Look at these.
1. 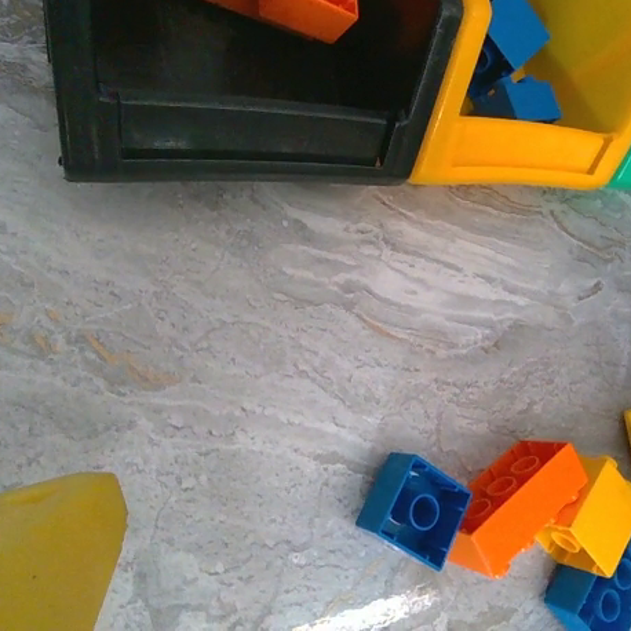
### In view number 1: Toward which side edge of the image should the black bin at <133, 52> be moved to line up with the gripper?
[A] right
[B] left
A

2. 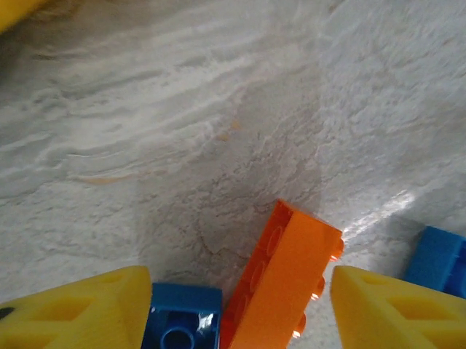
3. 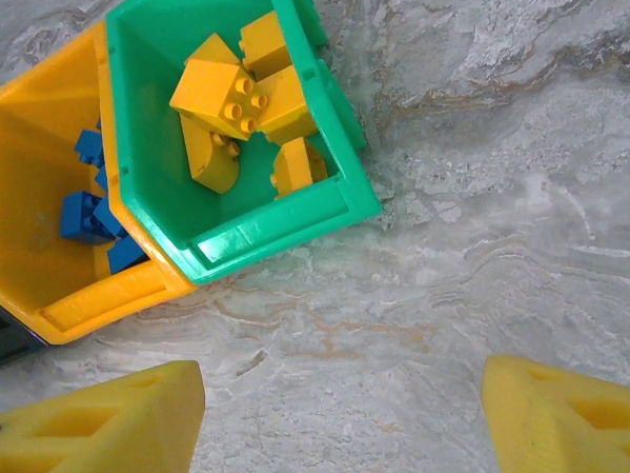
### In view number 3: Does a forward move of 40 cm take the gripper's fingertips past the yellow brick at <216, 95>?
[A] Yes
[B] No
A

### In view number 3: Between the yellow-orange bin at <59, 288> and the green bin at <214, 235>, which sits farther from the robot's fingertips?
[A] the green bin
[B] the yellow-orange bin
B

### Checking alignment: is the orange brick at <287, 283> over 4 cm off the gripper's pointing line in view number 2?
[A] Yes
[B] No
B

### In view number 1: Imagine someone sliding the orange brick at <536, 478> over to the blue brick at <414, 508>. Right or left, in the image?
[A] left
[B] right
A

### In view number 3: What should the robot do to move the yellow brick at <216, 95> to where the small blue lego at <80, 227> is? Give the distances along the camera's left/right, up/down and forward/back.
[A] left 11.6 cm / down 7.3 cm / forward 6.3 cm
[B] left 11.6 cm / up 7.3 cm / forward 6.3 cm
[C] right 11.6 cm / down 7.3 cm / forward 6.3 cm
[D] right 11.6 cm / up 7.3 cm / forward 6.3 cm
A

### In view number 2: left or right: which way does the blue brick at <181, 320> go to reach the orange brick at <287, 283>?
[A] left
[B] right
B

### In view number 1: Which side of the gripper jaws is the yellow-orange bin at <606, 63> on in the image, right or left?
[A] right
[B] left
A

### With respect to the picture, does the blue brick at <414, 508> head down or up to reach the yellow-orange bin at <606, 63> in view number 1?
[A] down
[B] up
B

